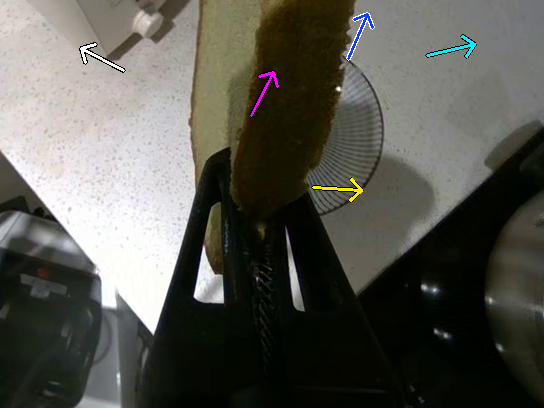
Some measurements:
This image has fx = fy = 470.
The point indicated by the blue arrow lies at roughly 52.8 centimetres from the camera.
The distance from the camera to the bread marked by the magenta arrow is 7.0 centimetres.
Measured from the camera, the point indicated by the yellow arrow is 51.8 centimetres away.
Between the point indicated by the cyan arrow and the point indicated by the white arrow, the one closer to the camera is the point indicated by the white arrow.
